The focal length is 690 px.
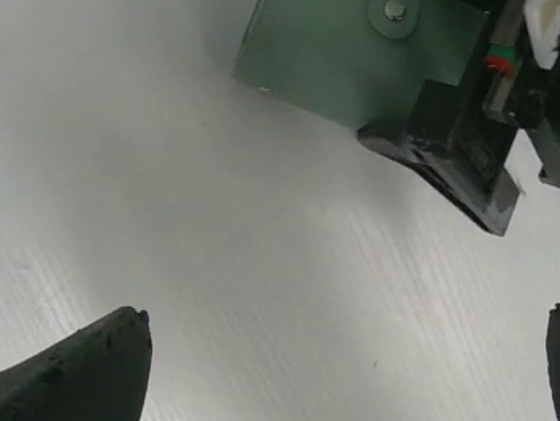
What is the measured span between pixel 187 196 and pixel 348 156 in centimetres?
7.5

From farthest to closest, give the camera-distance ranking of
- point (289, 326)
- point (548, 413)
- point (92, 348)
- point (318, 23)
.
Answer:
1. point (548, 413)
2. point (289, 326)
3. point (318, 23)
4. point (92, 348)

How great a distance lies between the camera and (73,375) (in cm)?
11.1

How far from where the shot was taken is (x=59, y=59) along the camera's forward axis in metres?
0.296

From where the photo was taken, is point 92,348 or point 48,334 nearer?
point 92,348

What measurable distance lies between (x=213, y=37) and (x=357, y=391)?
0.175m

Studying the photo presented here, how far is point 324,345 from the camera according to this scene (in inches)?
12.56

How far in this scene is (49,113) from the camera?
0.296 meters

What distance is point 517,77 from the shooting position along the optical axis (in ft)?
0.654

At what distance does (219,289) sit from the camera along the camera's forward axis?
31.0cm

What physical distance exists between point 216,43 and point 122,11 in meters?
0.040

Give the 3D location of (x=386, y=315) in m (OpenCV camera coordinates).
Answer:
(0.051, 0.050, 0.324)

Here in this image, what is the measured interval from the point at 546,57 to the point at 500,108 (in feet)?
0.065

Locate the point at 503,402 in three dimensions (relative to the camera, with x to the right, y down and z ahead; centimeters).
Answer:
(11.4, 9.8, 33.6)

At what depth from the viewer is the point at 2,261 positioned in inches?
11.56

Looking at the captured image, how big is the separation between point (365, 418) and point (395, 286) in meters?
0.065

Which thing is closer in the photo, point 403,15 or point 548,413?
point 403,15

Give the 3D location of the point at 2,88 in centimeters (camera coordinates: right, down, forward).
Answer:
(-11.1, -4.9, 29.2)

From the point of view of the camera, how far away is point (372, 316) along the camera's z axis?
1.059 feet

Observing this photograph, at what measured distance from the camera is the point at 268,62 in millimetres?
293

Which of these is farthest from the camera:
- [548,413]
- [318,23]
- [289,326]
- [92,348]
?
[548,413]

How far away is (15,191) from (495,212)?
0.194m
